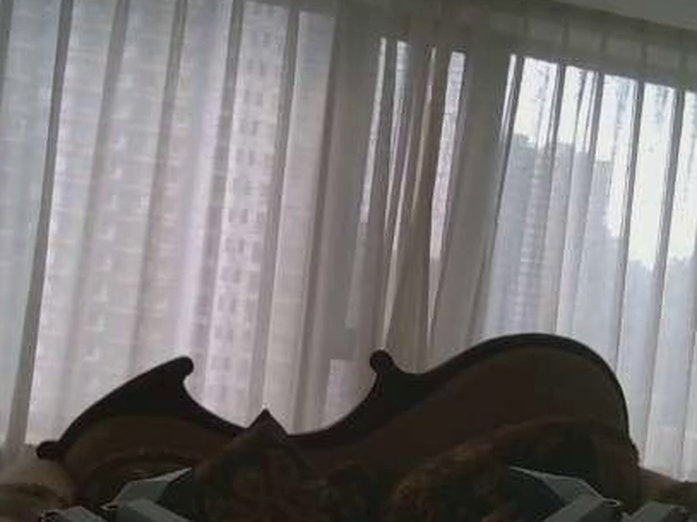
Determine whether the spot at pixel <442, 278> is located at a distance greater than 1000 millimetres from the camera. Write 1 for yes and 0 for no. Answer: 1
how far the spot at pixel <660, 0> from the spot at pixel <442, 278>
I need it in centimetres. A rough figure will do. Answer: Around 118 centimetres.
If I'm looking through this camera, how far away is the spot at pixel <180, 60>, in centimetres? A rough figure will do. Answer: Looks like 238 centimetres.
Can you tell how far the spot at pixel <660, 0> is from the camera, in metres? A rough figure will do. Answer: Roughly 2.39 metres.
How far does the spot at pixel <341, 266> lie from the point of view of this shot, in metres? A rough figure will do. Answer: The camera is 2.48 metres from the spot at pixel <341, 266>.
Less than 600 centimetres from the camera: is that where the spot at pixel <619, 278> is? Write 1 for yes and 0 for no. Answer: 1
